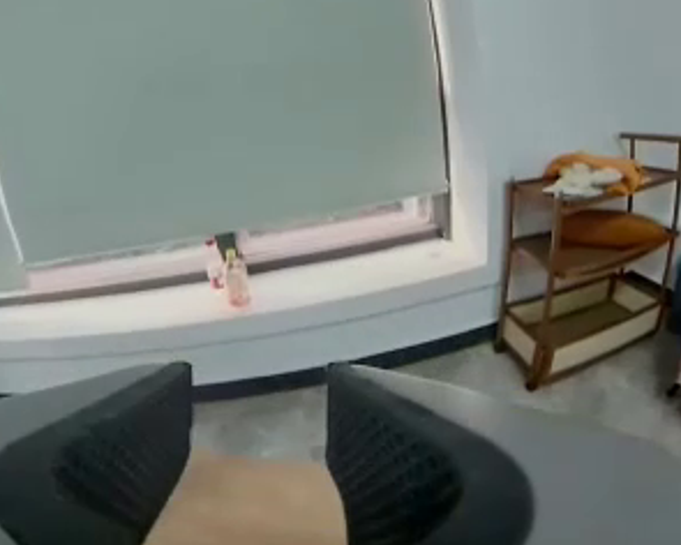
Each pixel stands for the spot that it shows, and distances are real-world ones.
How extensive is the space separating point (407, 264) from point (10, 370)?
170.9 cm

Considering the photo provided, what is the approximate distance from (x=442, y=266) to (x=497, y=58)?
81.2cm

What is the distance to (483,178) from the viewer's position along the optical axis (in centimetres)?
129.5

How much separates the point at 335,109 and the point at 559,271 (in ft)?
3.18

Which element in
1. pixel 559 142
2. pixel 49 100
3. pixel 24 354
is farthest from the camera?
pixel 559 142

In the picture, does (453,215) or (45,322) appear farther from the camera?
(453,215)

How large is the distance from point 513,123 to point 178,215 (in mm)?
1320

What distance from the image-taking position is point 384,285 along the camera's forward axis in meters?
1.36

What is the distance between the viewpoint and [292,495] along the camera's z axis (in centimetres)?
58.0

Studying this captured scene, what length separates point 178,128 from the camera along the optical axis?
3.590 feet

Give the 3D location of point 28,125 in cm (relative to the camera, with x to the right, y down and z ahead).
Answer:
(-118.8, -51.7, 92.1)

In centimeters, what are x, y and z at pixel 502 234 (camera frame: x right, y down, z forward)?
(64.3, -13.0, 139.0)

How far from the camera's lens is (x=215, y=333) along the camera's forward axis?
1.22 m

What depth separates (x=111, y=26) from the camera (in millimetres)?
867

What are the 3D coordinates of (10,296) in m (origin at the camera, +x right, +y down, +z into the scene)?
(-1.493, 0.205, 1.203)

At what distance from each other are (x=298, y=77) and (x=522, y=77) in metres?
0.85

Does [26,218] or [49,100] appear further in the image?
[26,218]

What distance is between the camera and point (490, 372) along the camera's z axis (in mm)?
1473

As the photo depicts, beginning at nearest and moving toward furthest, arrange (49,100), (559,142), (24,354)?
1. (49,100)
2. (24,354)
3. (559,142)

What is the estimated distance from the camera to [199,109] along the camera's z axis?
1.09 meters

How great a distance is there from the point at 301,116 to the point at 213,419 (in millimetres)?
1216

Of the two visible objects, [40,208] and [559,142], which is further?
[559,142]

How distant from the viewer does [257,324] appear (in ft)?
4.09
